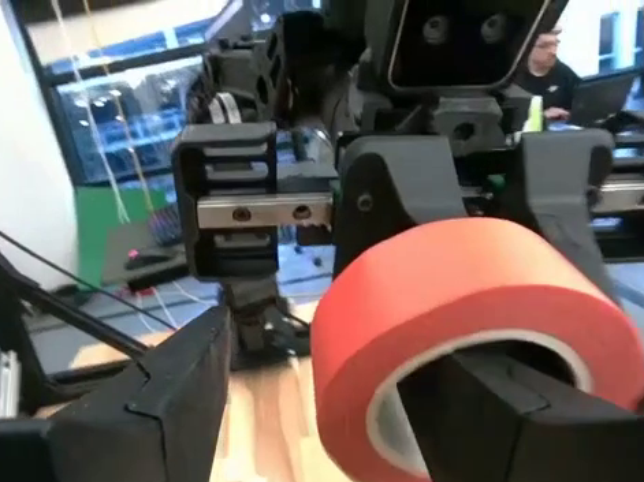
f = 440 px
If you want to line up with the tape at (464, 284), is it a left or a right move? right
depth from camera for the tape at (464, 284)
I need it in inches. 3
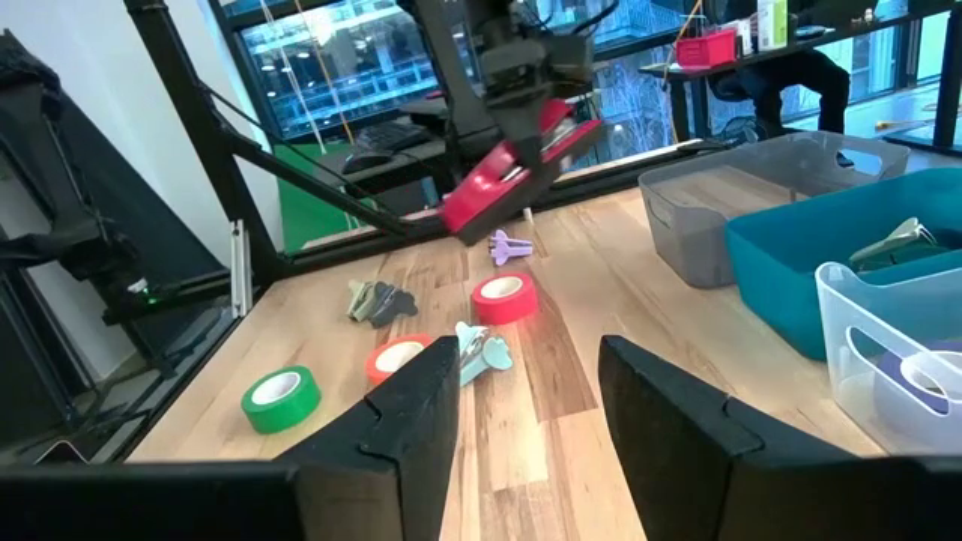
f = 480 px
If you want to line up with the blue bin at (806, 233), is it a left or a right move? right
depth from camera for the blue bin at (806, 233)
I need it in inches. 16
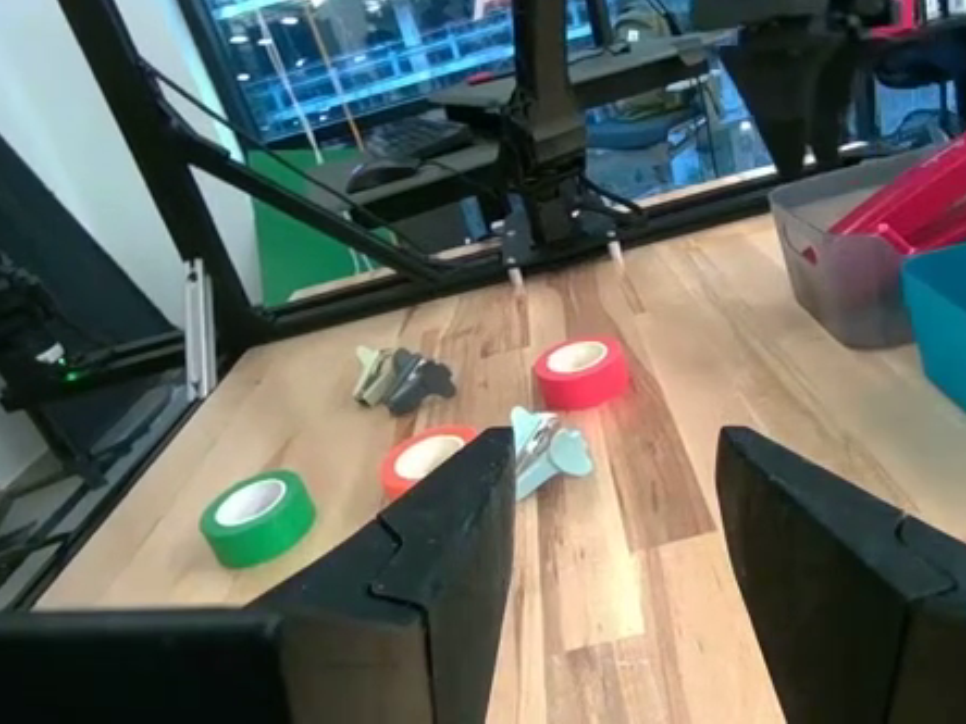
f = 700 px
depth from camera for the red tape roll at (581, 366)
I need it in inches. 19
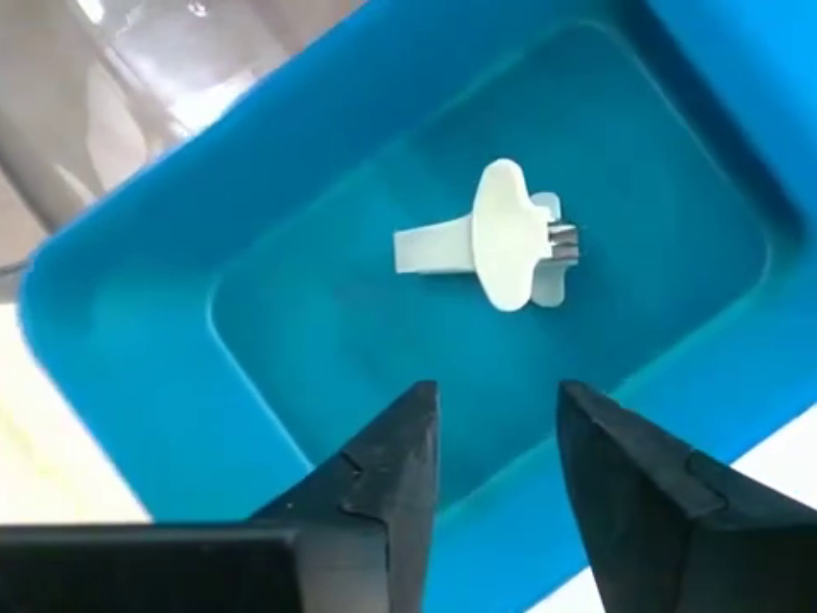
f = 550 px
depth from camera for the blue bin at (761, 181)
I need it in inches. 7
